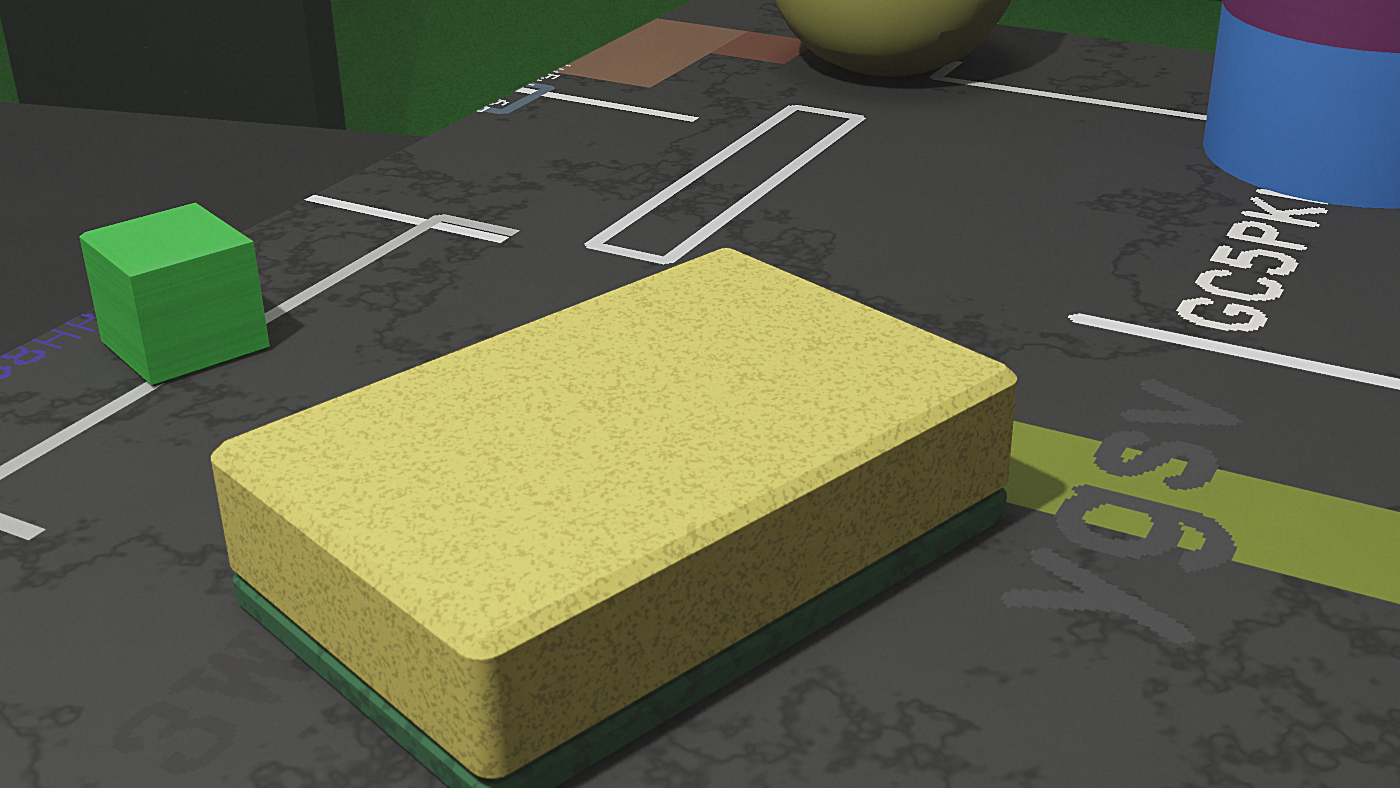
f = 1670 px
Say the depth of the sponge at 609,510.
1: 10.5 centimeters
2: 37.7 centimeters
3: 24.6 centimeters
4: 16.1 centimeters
3
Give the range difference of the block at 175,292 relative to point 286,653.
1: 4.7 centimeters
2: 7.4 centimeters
2
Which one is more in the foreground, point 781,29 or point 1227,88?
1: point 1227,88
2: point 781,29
1
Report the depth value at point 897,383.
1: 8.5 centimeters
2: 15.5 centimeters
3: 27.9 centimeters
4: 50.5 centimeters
3
